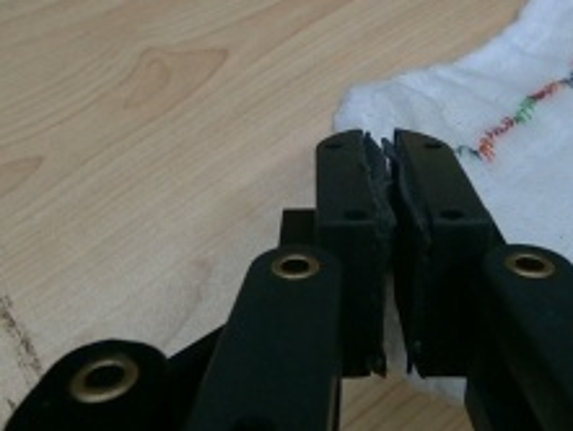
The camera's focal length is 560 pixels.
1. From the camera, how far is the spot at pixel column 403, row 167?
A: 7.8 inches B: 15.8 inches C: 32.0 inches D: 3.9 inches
D: 3.9 inches
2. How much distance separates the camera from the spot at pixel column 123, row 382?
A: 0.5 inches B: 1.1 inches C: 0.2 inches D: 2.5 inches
D: 2.5 inches
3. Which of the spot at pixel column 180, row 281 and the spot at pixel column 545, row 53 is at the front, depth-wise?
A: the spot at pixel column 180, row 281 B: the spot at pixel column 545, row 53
A: the spot at pixel column 180, row 281
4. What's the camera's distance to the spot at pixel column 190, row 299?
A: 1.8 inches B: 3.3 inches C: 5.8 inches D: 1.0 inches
C: 5.8 inches
